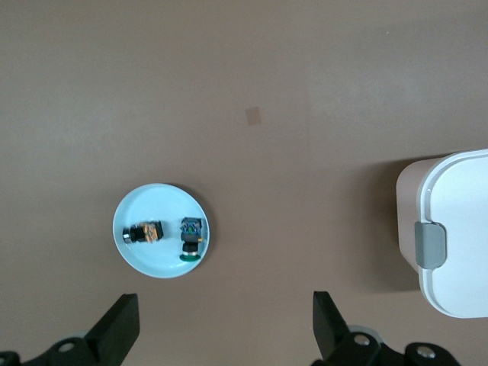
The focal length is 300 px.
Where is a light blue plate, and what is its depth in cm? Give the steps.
Pixel: (162, 202)
Opposite edges: (113, 231), (209, 231)
Apparent span = 209 - 113 = 96 px
Real span: about 18.9 cm
Distance from the camera = focal length * real span / apparent span = 300 * 18.9 / 96 = 59.1 cm
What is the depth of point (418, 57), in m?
0.50
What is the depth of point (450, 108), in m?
0.51
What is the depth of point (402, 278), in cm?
56.4
